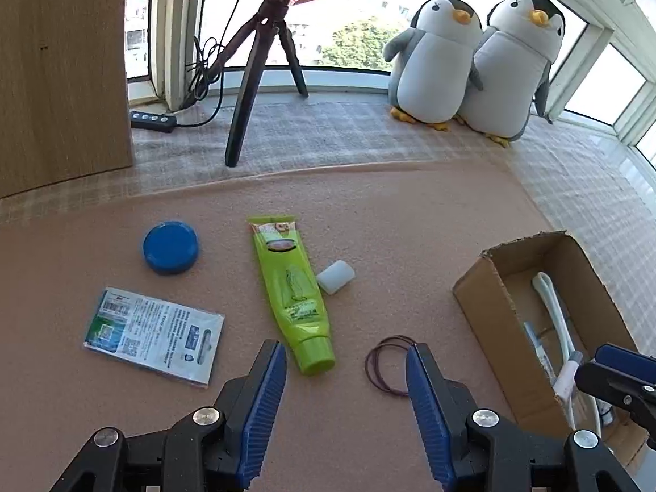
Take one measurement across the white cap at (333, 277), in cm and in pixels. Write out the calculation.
Actual size ≈ 3.2 cm
Edges: (320, 287), (350, 266)
Size in pixels = sqrt((350 - 320)^2 + (287 - 266)^2) = 37 px
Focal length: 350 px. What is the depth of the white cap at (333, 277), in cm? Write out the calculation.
Depth = focal length * actual size / size in pixels = 350 * 3.2 / 37 = 30.3 cm
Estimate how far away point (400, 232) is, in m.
0.371
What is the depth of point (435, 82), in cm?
46.2
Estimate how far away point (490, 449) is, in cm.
6.4
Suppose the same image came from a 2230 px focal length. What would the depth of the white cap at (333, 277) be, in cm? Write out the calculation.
Depth = focal length * actual size / size in pixels = 2230 * 3.2 / 37 = 192.9 cm
